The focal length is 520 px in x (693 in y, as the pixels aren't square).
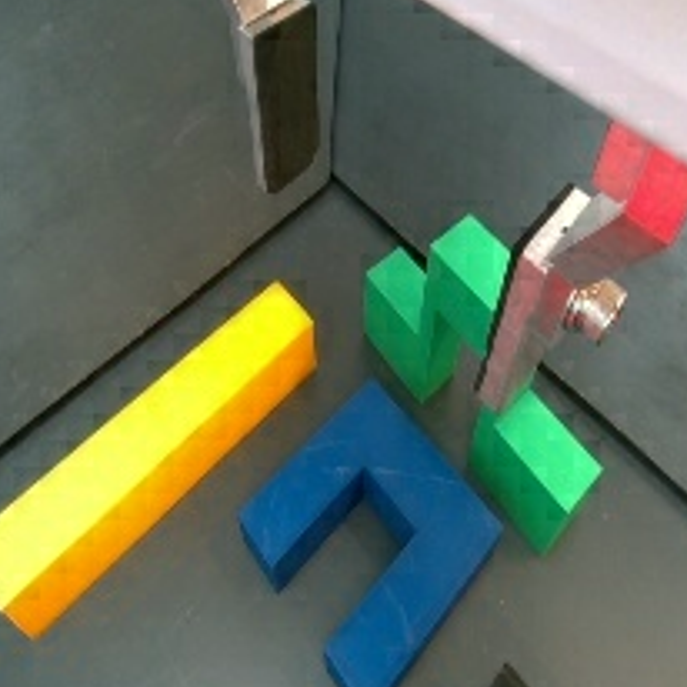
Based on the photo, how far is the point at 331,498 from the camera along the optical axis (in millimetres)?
278

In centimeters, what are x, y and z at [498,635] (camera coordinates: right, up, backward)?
(8.2, -11.6, -27.2)

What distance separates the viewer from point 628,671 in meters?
0.262

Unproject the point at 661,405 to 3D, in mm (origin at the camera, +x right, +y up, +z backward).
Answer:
(193, -28, -311)

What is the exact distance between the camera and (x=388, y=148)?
1.361 ft

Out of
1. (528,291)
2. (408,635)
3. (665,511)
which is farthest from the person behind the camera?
(665,511)

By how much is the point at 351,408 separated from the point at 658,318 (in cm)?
19.1

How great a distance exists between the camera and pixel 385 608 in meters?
0.250

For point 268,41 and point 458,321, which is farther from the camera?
point 458,321

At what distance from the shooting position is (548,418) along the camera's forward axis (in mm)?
282

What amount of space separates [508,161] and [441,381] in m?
0.126

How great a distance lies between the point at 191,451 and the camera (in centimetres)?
29.9

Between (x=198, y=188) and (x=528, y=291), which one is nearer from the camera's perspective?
(x=528, y=291)

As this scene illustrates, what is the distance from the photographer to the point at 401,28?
409 mm

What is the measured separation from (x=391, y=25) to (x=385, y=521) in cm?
29.0

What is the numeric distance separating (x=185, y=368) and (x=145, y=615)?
104mm

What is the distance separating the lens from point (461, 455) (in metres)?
0.323

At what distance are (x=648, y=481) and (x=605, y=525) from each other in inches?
1.55

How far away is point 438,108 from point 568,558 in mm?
251

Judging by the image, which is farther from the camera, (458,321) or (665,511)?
(665,511)

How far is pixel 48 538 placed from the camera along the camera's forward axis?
0.853 ft

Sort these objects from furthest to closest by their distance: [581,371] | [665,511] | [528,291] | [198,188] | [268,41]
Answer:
1. [198,188]
2. [581,371]
3. [665,511]
4. [268,41]
5. [528,291]

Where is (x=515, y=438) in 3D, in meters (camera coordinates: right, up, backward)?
(0.092, -0.038, -0.277)
